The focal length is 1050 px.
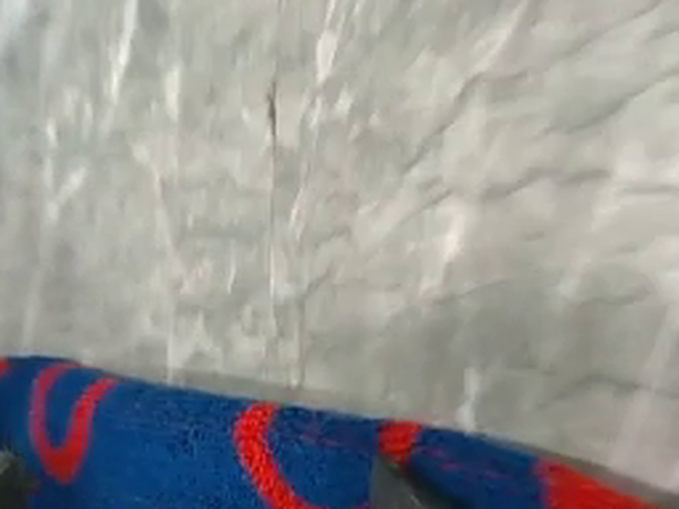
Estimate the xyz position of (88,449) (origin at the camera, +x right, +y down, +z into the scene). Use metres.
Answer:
(-0.053, 0.041, 0.216)

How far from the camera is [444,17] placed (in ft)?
0.49

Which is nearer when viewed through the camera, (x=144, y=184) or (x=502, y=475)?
(x=502, y=475)

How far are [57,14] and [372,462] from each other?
0.563ft

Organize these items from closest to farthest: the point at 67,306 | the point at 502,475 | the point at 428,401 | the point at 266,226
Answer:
1. the point at 502,475
2. the point at 428,401
3. the point at 266,226
4. the point at 67,306

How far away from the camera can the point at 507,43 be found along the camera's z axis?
0.14 m

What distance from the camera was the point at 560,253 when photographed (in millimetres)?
130

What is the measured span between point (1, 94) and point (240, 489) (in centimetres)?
18.0

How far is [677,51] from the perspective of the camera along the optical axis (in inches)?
4.65

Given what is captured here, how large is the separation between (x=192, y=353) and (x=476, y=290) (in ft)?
0.27

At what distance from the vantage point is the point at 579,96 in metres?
0.13

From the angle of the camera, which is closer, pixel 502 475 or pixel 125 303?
pixel 502 475

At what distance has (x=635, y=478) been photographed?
0.12 metres

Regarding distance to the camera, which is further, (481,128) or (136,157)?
(136,157)

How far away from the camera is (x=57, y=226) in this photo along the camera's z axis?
26.8 cm

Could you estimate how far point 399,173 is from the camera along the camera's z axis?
15.6 centimetres

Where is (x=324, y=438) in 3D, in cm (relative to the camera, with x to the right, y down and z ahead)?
(-0.2, 2.8, 15.7)

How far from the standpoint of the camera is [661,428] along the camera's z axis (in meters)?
0.12

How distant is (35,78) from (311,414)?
0.16 meters

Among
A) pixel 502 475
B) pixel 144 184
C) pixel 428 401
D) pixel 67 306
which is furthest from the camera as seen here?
pixel 67 306

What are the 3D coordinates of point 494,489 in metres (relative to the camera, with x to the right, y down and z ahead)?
(0.019, 0.028, 0.126)

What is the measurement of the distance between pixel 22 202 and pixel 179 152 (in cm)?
9.6

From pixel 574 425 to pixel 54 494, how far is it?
14.3 cm
